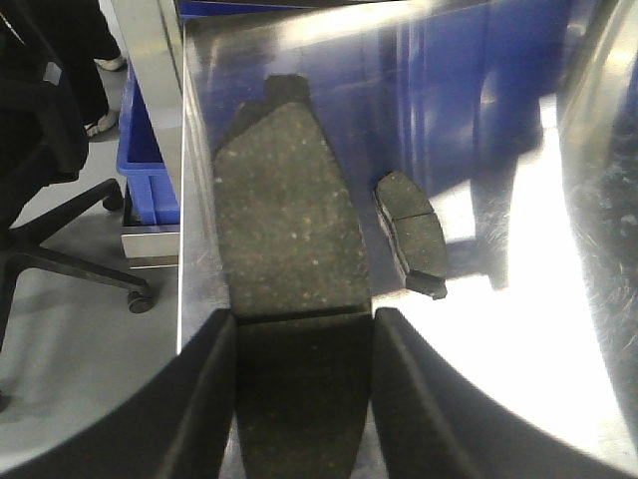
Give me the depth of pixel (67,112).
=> 88.5 centimeters
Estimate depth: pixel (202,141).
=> 43.2 centimeters
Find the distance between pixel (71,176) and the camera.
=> 94.6 centimeters
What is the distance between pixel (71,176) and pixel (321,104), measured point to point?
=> 66.9 centimeters
